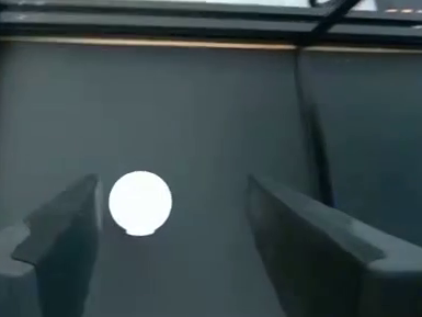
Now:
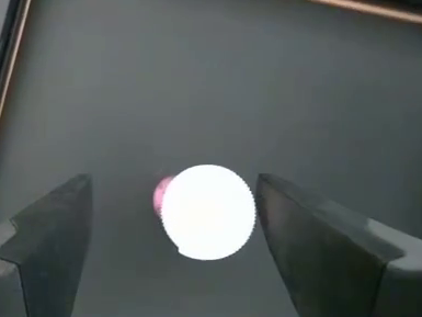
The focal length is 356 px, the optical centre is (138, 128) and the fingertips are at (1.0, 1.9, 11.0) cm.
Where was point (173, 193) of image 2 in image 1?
[115, 193]
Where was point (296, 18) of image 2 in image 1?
[185, 63]
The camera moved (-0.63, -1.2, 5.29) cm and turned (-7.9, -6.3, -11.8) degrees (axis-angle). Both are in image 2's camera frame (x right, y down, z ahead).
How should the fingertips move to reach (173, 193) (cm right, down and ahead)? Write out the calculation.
Match in image 1: (115, 193)
Lens distortion: small
With the camera's turn undone = (115, 193) rotated by (7.9, 6.3, 11.8) degrees = (146, 141)
Parallax in y = 141 - 193 = -52 px
Pixels from centre = 141 - 128 = 13 px
Depth = (focal length × move down - pixels from centre × move ahead) / parallax = (356 × (-1.2) - 13 × 5.29) / (-52) = (-427.2 - 68.77) / (-52) = -495.97 / (-52) = 9.5 cm
Right of the camera = (x - centre x) × depth / focal length = (173 - 138) × 9.5 / 356 = 0.9 cm
Down from the camera = (y - centre y) × depth / focal length = (193 - 128) × 9.5 / 356 = 1.7 cm
Offset = (right, down, depth) - fingertips = (0.9, 1.7, 9.5) - (1.0, 1.9, 11.0) = (-0.1, -0.2, -1.5) cm
Between the fingers? yes
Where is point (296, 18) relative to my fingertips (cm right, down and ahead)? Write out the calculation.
Match in image 1: (185, 63)
Lens distortion: small
With the camera's turn undone = (185, 63) rotated by (7.9, 6.3, 11.8) degrees = (246, 25)
Parallax in x = 246 - 296 = -50 px
Pixels from centre = 246 - 138 = 108 px
Depth = (focal length × move right - pixels from centre × move ahead) / parallax = (356 × (-0.63) - 108 × 5.29) / (-50) = (-224.28 - 571.32) / (-50) = -795.6 / (-50) = 15.9 cm
Right of the camera = (x - centre x) × depth / focal length = (296 - 138) × 15.9 / 356 = 7.1 cm
Down from the camera = (y - centre y) × depth / focal length = (18 - 128) × 15.9 / 356 = -4.9 cm
Offset = (right, down, depth) - fingertips = (7.1, -4.9, 15.9) - (1.0, 1.9, 11.0) = (6.1, -6.8, 4.9) cm
Between the fingers? no
